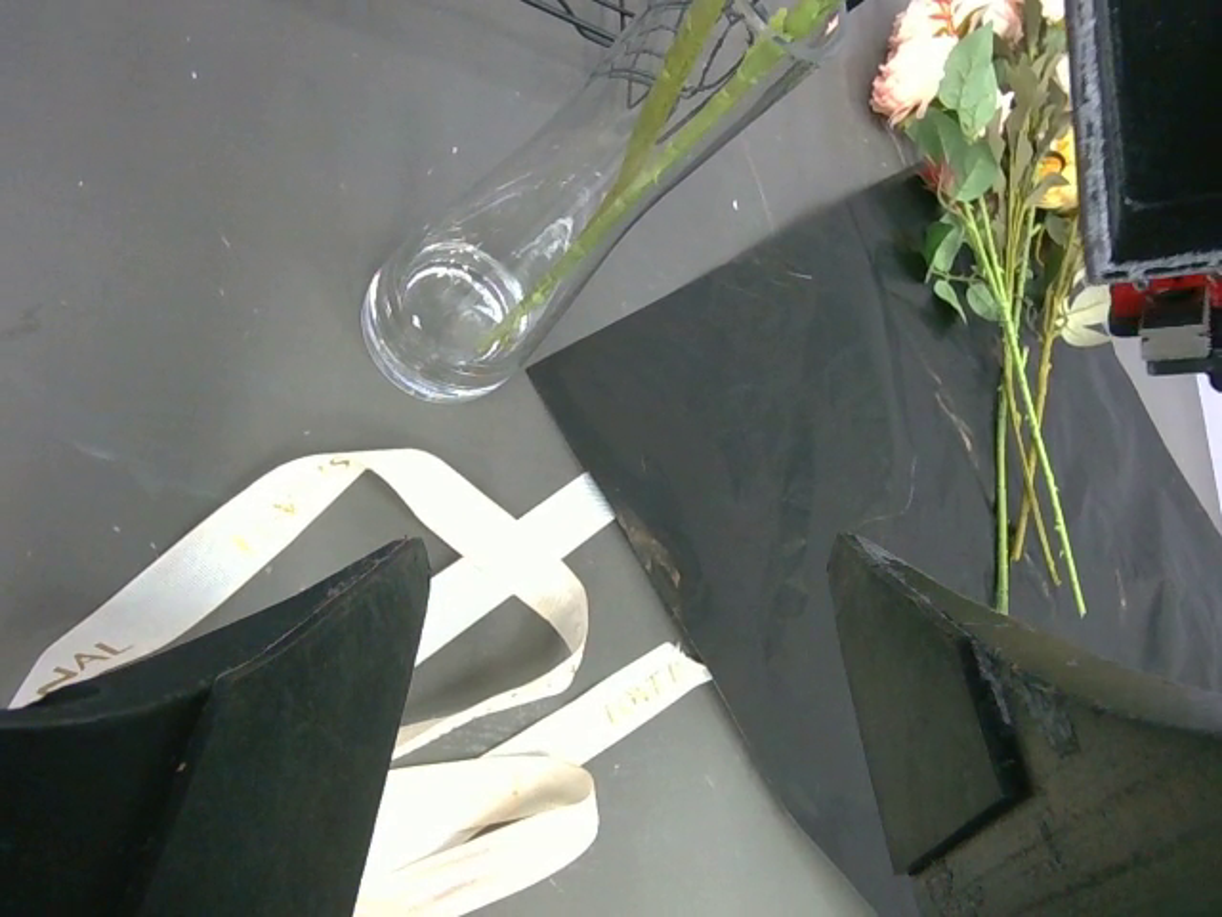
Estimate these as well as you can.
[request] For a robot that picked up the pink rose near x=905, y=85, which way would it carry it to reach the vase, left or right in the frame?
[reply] left
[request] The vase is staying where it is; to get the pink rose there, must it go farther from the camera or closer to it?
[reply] closer
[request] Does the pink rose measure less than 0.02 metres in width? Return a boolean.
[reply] false
